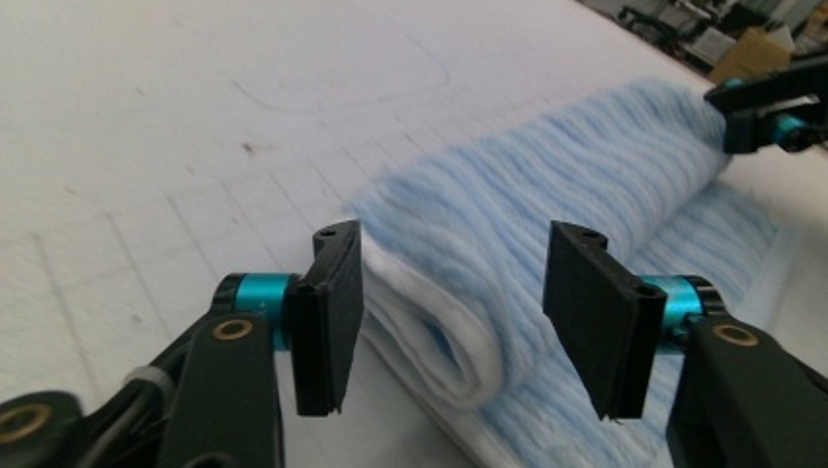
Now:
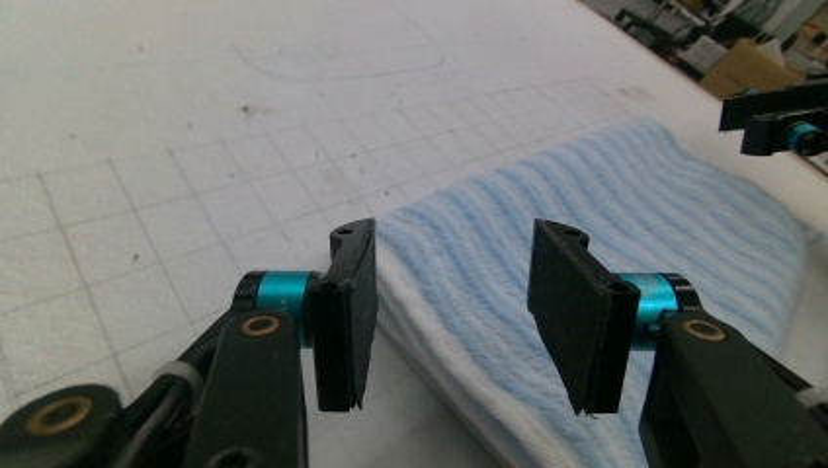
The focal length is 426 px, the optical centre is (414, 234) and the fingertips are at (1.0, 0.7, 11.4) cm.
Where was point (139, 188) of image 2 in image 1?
[139, 242]
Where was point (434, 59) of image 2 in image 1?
[439, 78]
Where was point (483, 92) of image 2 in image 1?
[492, 109]
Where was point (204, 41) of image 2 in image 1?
[203, 79]
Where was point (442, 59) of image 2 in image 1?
[447, 77]
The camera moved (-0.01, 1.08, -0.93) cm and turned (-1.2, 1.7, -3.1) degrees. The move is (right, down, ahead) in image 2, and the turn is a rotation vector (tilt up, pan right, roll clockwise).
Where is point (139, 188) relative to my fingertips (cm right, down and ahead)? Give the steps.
Match in image 1: (139, 242)
Lens distortion: small
Corrected for the turn = (139, 242) rotated by (1.2, -1.7, 3.1) degrees = (121, 218)
Shift in y = 218 - 188 = 30 px
Pixels from centre = 218 - 234 = -16 px
Depth = (focal length × move down - pixels from centre × move ahead) / shift = (426 × 1.08 - (-16) × (-0.93)) / 30 = (460.08 - 14.88) / 30 = 445.2 / 30 = 14.8 cm
Right of the camera = (x - centre x) × depth / focal length = (139 - 414) × 14.8 / 426 = -9.6 cm
Down from the camera = (y - centre y) × depth / focal length = (188 - 234) × 14.8 / 426 = -1.6 cm
From the fingertips = (right, down, depth) - fingertips = (-9.6, -1.6, 14.8) - (1.0, 0.7, 11.4) = (-10.6, -2.3, 3.4) cm
If I closed now, would that point be between the fingertips? no
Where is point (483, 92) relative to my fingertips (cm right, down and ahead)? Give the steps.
Match in image 1: (492, 109)
Lens distortion: small
Corrected for the turn = (492, 109) rotated by (1.2, -1.7, 3.1) degrees = (486, 104)
Shift in y = 104 - 92 = 12 px
Pixels from centre = 104 - 234 = -130 px
Depth = (focal length × move down - pixels from centre × move ahead) / shift = (426 × 1.08 - (-130) × (-0.93)) / 12 = (460.08 - 120.9) / 12 = 339.18 / 12 = 28.3 cm
Right of the camera = (x - centre x) × depth / focal length = (483 - 414) × 28.3 / 426 = 4.6 cm
Down from the camera = (y - centre y) × depth / focal length = (92 - 234) × 28.3 / 426 = -9.4 cm
From the fingertips = (right, down, depth) - fingertips = (4.6, -9.4, 28.3) - (1.0, 0.7, 11.4) = (3.6, -10.1, 16.9) cm
If I closed now, would that point be between the fingertips? no
